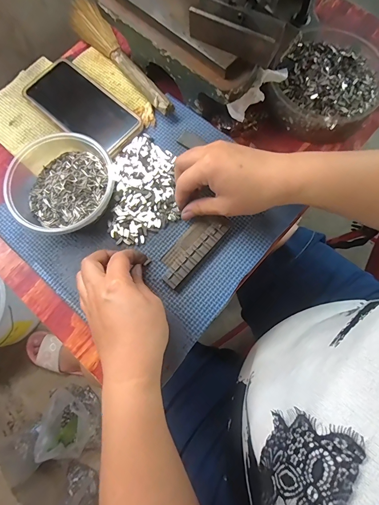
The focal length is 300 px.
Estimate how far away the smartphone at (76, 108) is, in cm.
38.0
